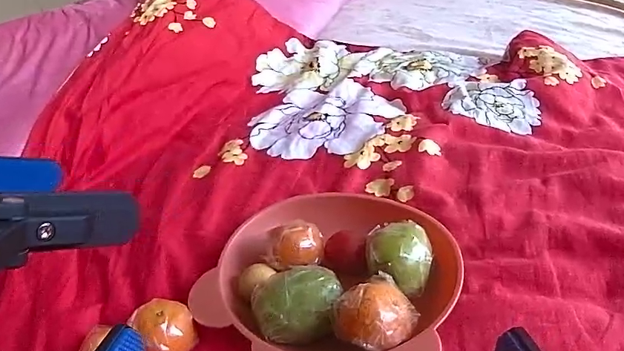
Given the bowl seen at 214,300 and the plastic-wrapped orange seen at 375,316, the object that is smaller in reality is the plastic-wrapped orange.
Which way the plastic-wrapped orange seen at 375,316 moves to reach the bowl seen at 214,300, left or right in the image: left.
